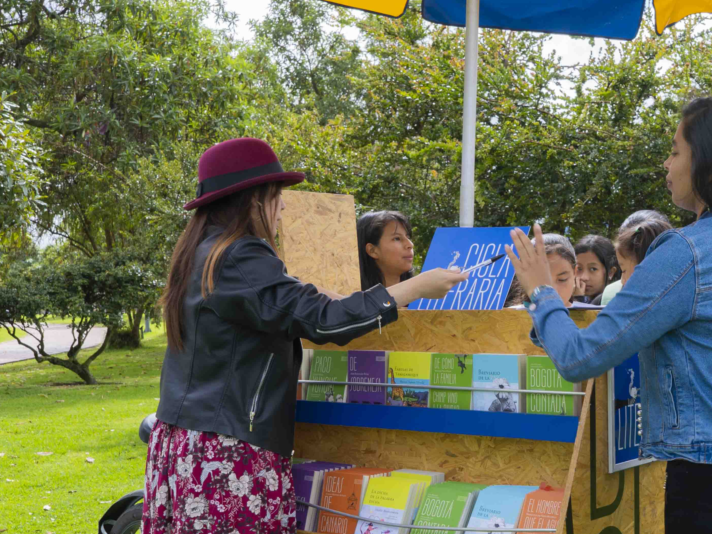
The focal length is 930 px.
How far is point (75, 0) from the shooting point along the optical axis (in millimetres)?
19211

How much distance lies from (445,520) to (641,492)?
0.59 meters

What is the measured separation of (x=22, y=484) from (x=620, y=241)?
20.5 feet

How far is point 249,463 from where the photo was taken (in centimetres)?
270

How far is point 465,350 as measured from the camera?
2.81 metres

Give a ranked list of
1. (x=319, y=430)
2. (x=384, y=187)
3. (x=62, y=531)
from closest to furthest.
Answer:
1. (x=319, y=430)
2. (x=62, y=531)
3. (x=384, y=187)

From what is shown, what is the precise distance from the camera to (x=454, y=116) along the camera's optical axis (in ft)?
44.7

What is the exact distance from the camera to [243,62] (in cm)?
2054

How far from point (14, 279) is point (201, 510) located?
564 inches

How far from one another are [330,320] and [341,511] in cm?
71

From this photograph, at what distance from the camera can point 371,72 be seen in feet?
47.5

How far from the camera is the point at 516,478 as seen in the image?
9.30 ft

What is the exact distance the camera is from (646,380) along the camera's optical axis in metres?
2.23

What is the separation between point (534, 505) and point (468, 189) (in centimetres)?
140

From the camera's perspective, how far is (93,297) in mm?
16254

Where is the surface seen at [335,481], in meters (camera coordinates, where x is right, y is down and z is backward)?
(-0.06, 0.68, -2.96)

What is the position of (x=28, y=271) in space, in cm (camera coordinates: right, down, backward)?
(-529, 11, -1641)

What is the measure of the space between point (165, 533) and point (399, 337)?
2.95ft

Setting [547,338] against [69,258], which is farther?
[69,258]

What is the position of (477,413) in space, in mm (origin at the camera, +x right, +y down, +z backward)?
(360, 434, -2720)

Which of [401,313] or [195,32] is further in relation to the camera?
[195,32]

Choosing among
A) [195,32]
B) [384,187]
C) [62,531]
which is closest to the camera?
[62,531]
